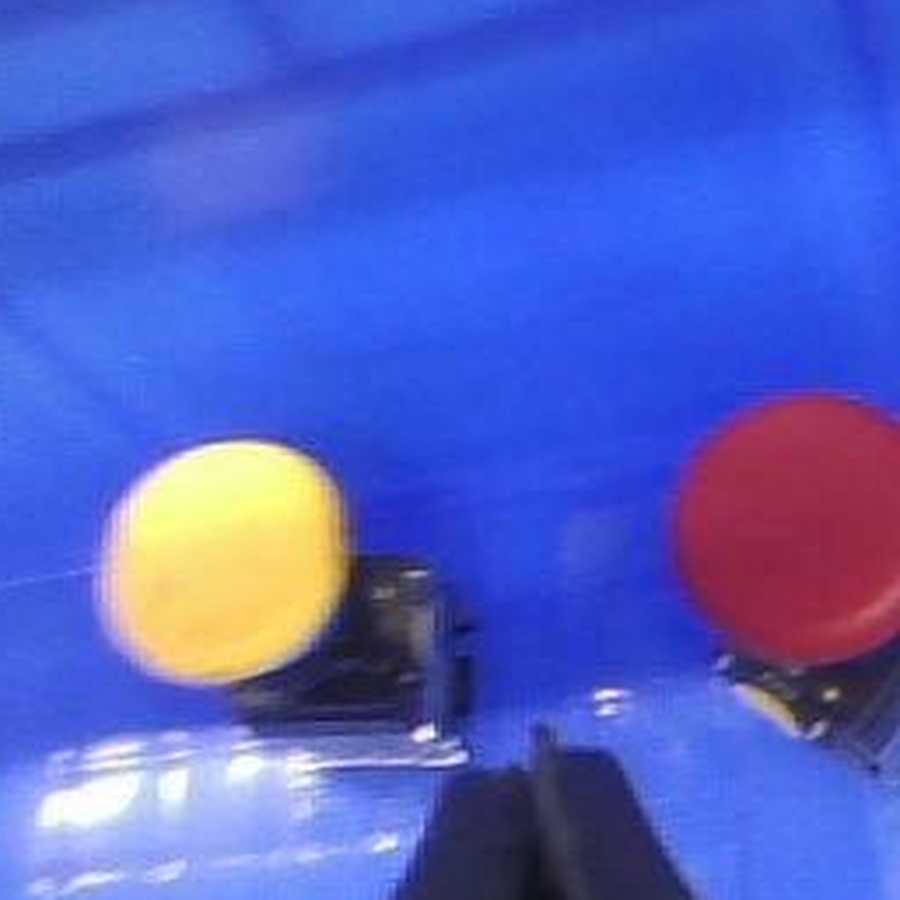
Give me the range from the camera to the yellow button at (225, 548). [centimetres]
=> ~24.6 centimetres
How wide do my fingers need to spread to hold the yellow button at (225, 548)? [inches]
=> ~1.4 inches
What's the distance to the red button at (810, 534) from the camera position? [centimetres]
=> ~22.1 centimetres
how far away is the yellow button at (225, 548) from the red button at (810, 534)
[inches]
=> ~3.3 inches
